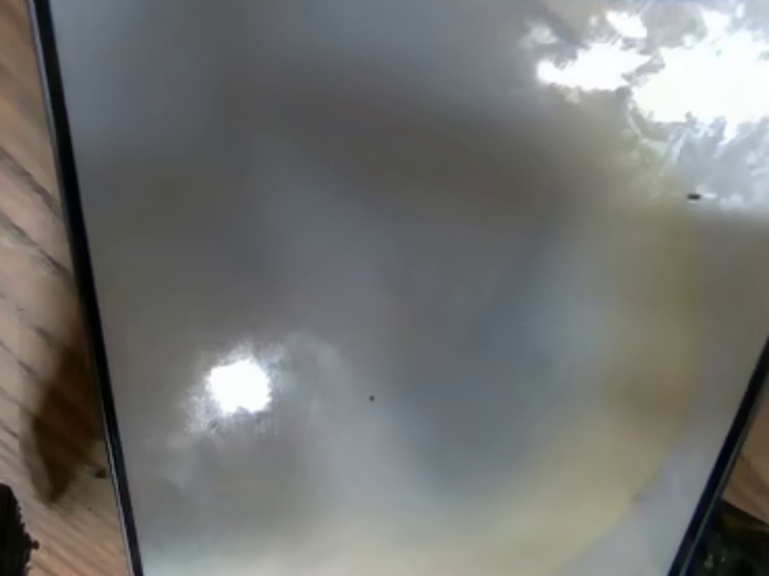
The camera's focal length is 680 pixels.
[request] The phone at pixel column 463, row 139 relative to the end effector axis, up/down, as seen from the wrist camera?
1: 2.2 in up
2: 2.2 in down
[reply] 1: 2.2 in up
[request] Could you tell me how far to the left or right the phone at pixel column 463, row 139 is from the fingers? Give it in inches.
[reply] 0.5 in to the right
